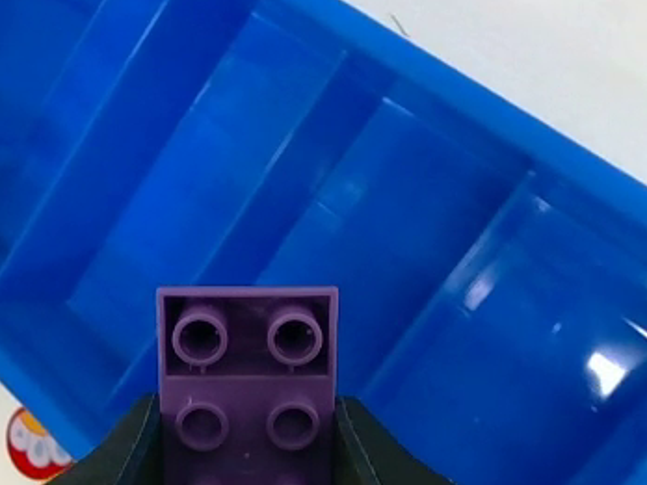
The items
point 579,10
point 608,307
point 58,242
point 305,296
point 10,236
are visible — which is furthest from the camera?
point 10,236

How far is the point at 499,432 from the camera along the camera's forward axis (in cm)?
30.3

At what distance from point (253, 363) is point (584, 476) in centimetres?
20.1

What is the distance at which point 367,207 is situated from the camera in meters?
0.331

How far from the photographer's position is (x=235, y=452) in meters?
0.127

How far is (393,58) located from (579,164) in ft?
0.226

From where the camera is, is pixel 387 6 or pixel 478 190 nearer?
pixel 478 190

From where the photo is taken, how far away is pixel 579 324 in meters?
0.298

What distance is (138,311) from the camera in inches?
14.27

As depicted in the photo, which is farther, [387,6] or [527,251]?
[387,6]

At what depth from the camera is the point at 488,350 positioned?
0.307 metres

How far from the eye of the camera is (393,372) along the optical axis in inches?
12.23

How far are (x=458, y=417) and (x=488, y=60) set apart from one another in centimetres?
15.2

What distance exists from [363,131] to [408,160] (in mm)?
25

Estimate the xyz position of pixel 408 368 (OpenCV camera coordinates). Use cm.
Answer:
(3.6, 5.5, 31.5)

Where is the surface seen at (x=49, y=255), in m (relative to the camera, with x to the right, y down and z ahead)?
(-0.131, 0.006, 0.341)

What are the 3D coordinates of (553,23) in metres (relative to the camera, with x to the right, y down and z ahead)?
(0.094, -0.090, 0.318)

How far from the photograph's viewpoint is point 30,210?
0.391m

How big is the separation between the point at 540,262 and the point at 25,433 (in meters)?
0.254

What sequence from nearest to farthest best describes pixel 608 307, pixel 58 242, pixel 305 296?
pixel 305 296, pixel 608 307, pixel 58 242

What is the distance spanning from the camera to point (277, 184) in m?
0.302

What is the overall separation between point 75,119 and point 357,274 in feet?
0.583

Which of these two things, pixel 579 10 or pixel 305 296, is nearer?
pixel 305 296
